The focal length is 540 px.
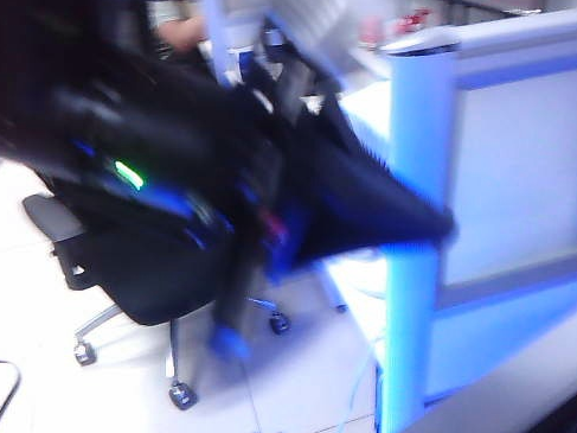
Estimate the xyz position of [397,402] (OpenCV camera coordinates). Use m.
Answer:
(0.139, 0.237, 0.676)

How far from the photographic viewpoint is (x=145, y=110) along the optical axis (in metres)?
0.206

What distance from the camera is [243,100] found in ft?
0.731

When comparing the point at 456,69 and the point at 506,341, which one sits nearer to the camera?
the point at 456,69

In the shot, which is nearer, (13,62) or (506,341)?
(13,62)

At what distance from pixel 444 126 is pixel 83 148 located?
35.9cm

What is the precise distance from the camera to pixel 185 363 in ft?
5.090

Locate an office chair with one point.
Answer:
(127, 269)

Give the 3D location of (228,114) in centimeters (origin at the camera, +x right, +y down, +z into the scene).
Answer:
(-2.4, -4.0, 21.4)

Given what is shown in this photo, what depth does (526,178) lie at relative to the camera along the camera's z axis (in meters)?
0.561

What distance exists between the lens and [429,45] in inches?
17.56

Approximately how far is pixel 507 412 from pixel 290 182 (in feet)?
0.594

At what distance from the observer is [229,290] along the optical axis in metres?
0.198

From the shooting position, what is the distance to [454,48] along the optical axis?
44.6 cm

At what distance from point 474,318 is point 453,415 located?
0.364m

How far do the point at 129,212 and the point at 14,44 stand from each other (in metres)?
0.073

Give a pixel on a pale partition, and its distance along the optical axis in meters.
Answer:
[549,176], 0.567 meters

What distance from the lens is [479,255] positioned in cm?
60.6

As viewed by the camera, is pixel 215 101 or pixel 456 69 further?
pixel 456 69
